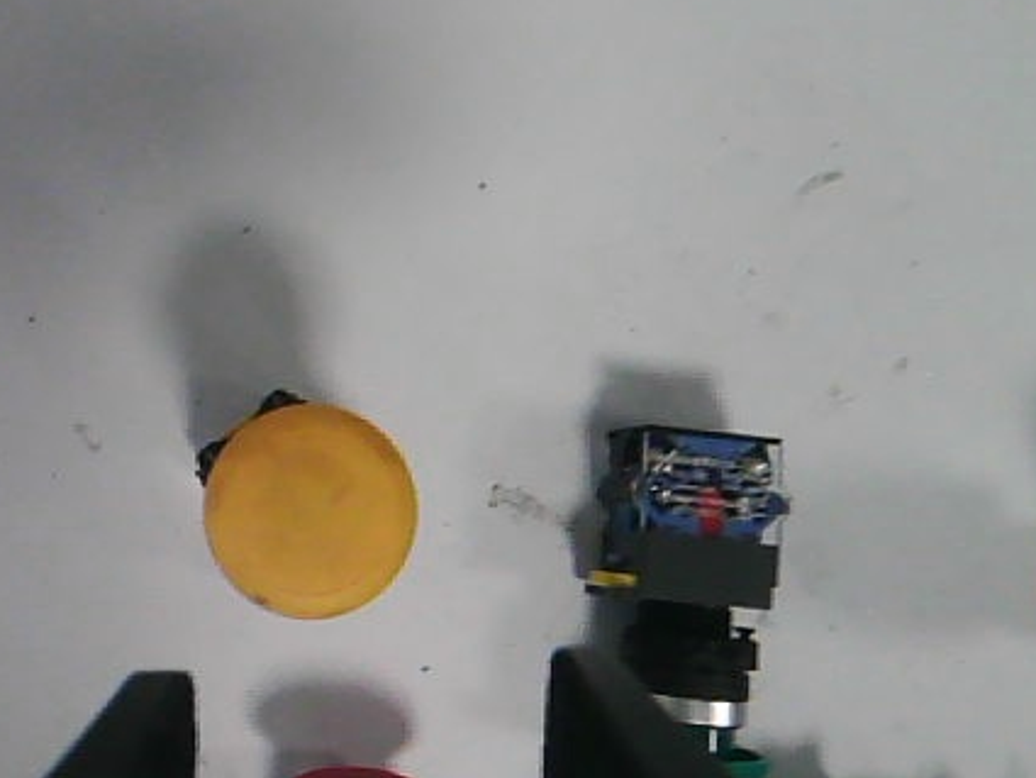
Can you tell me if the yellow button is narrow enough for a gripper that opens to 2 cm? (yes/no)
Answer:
No.
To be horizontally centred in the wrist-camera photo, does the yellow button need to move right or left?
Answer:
Right.
